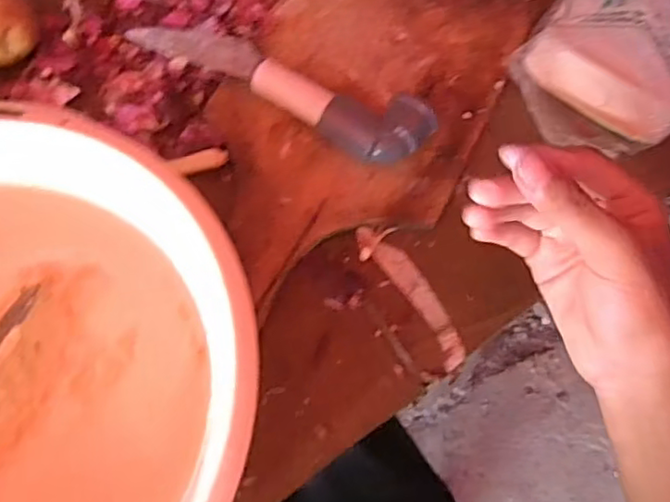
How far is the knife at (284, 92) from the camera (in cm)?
39.2
